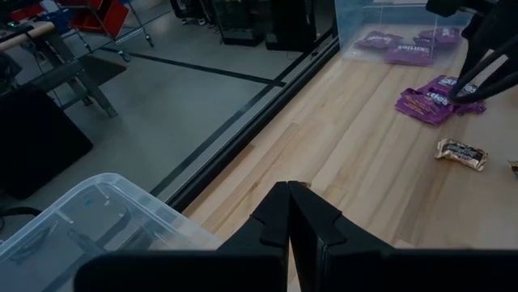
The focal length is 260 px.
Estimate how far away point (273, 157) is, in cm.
40.6
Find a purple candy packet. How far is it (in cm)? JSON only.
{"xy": [407, 53], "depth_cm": 48.5}
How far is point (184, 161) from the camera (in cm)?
175.0
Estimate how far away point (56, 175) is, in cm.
196.2
